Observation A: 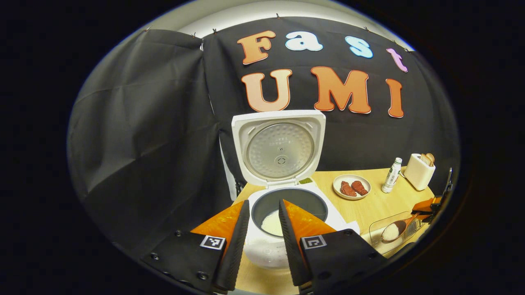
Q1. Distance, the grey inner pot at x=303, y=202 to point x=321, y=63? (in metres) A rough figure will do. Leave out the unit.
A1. 0.81

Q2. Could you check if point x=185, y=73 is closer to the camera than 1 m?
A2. Yep

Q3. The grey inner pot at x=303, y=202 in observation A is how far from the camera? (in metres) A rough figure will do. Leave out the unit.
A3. 0.38

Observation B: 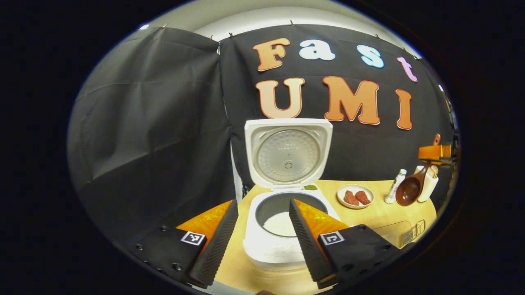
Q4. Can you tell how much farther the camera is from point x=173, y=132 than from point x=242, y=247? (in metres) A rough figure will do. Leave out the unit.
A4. 0.24

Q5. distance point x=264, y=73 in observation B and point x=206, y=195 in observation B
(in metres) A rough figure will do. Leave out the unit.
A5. 1.03

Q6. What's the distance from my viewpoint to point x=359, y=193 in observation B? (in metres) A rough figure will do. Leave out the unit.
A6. 0.49

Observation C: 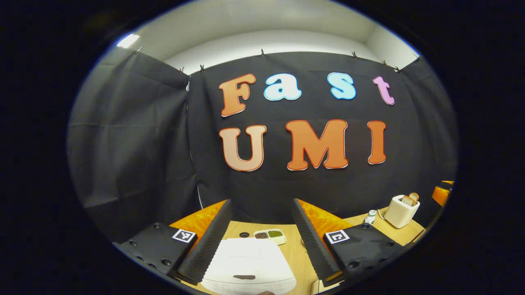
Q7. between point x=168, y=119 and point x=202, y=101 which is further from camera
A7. point x=202, y=101

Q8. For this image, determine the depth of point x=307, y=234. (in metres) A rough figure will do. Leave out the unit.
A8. 0.09

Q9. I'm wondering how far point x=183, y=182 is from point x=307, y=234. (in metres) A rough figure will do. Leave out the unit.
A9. 0.95

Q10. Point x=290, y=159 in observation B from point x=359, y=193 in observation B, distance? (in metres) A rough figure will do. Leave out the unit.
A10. 0.47

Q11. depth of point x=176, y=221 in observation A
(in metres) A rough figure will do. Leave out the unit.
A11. 0.52

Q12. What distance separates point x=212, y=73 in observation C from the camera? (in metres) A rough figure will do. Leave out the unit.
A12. 0.87

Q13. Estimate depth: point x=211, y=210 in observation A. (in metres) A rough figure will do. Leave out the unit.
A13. 0.85

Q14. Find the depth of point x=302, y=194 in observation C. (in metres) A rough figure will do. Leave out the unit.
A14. 0.72

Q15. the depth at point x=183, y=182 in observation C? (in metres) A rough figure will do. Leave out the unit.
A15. 0.79

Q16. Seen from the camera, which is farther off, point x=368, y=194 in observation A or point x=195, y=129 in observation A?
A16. point x=195, y=129 in observation A

